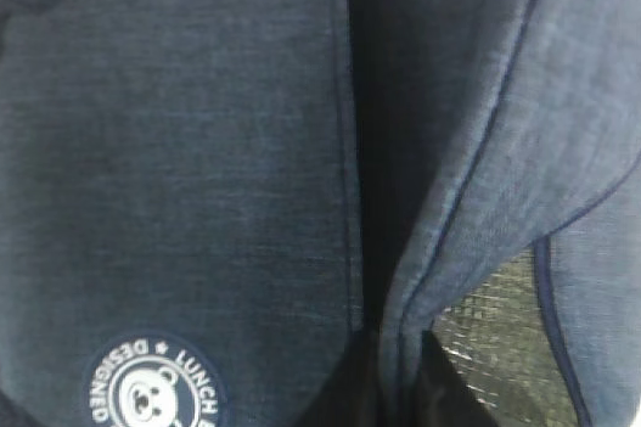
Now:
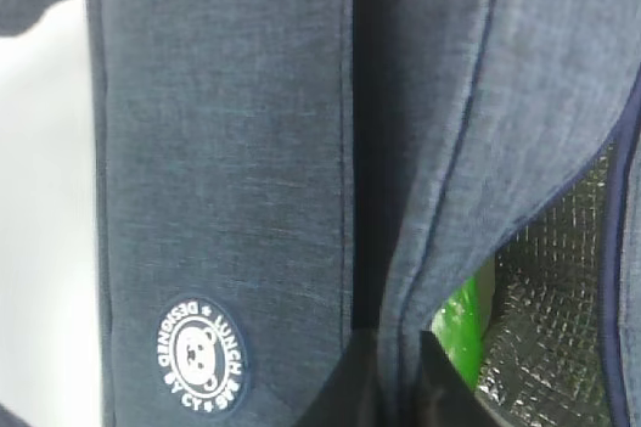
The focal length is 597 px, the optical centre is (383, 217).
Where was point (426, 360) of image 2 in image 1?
on the gripper
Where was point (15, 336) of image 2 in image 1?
out of view
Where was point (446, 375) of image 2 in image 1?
on the gripper
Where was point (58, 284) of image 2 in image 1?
out of view
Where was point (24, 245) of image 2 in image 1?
out of view
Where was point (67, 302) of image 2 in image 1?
out of view
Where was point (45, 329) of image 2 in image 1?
out of view
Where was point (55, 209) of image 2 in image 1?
out of view
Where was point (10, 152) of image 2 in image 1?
out of view
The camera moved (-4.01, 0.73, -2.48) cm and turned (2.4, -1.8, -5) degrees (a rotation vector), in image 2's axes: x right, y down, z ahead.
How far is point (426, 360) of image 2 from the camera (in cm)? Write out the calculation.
Match in image 1: it moves with the camera, so can't triangulate
Depth ≈ 10.3 cm
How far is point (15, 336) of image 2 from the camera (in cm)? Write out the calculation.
Match in image 1: out of view, so can't triangulate
Depth ≈ 23.2 cm
